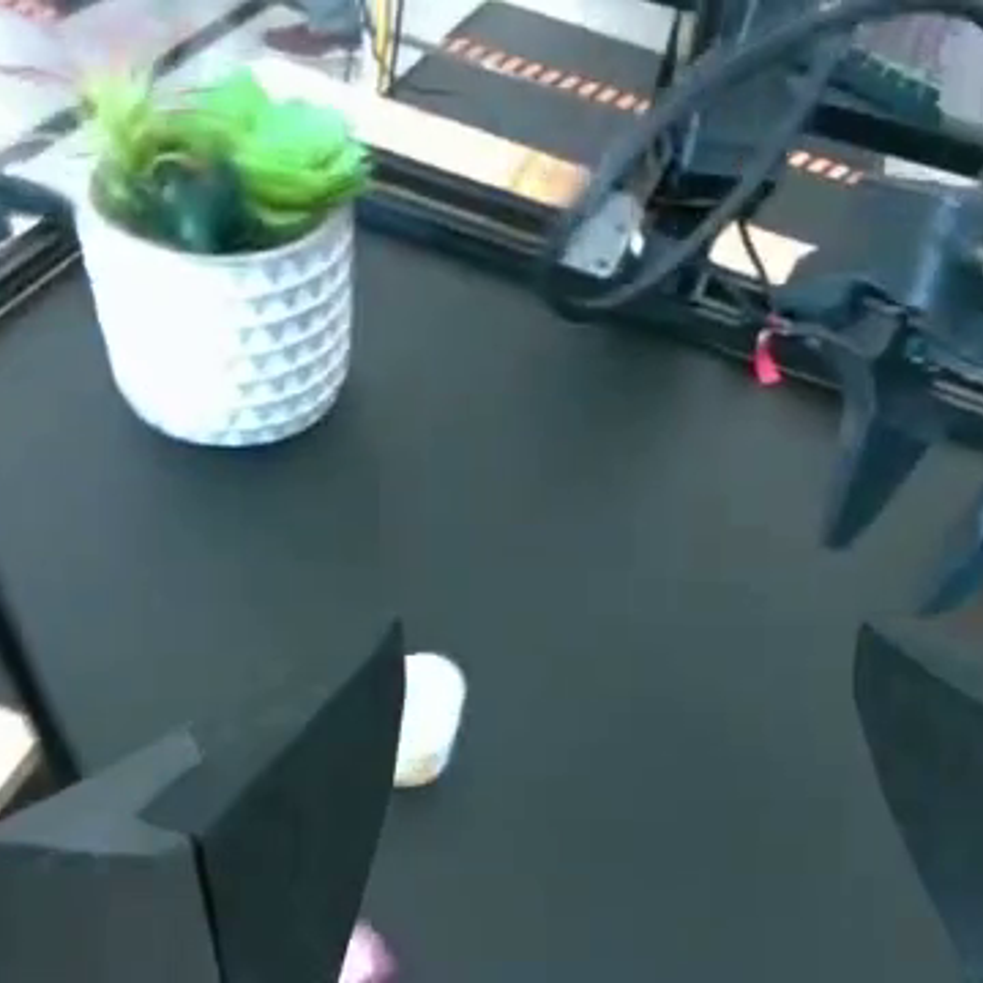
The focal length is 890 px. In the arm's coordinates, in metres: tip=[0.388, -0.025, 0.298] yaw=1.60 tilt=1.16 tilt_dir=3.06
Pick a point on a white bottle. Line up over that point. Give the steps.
White bottle: pixel (424, 716)
Spot straight below the gripper: below the picture
Gap right in the picture ≈ -0.008 m
Gap up in the picture ≈ 0.124 m
Picture right, in the arm's axes = (cos(yaw), sin(yaw)) = (cos(1.60), sin(1.60)) = (-0.029, 1.000)
Picture up, in the arm's axes = (-sin(yaw), cos(yaw)) = (-1.000, -0.029)
Move = gap right · picture right + gap up · picture up = -0.008 · (-0.029, 1.000) + 0.124 · (-1.000, -0.029) = (-0.124, -0.012) m
Target = tip + move = (0.388, -0.025) + (-0.124, -0.012) = (0.264, -0.037) m
Distance to move = √((-0.124)² + (-0.012)²) = 0.125 m
Lined up before moving (within 0.02 m)? 0.125 ≥ 0.02, so no
